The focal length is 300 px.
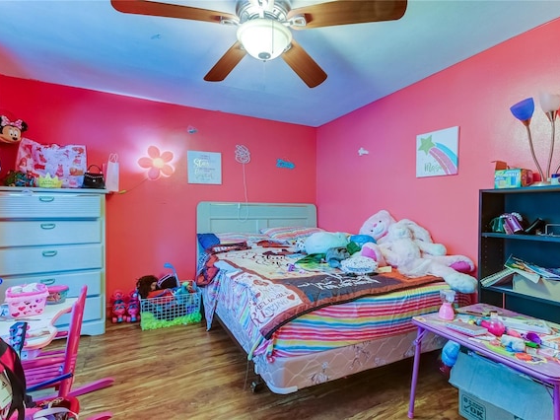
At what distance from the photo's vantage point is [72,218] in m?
2.79

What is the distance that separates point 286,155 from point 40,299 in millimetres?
3283

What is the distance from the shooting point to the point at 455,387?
1.96 meters

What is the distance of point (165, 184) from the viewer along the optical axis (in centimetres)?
351

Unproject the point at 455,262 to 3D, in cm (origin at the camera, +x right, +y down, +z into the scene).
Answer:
(140, 42, 233)

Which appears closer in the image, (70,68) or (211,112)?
(70,68)

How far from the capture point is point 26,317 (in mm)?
1342

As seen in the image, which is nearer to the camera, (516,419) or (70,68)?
(516,419)

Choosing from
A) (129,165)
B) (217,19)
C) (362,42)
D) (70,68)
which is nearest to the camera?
(217,19)

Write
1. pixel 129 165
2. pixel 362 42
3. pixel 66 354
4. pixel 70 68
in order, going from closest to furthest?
pixel 66 354 < pixel 362 42 < pixel 70 68 < pixel 129 165

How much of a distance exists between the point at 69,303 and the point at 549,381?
7.07 feet

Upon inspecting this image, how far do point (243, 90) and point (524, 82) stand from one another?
7.67 feet

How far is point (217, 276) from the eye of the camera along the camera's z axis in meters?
2.78

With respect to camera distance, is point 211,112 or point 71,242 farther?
point 211,112

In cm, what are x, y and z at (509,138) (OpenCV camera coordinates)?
(166, -52, 210)

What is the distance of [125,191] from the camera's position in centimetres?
331

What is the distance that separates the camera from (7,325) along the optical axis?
1.24m

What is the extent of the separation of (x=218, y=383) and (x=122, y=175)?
7.82ft

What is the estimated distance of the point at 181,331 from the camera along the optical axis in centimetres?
295

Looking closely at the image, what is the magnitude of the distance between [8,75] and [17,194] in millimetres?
1215

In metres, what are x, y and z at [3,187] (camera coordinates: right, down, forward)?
(-2.27, -0.18, 2.53)

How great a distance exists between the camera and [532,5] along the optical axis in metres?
1.72

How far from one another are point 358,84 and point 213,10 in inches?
64.1
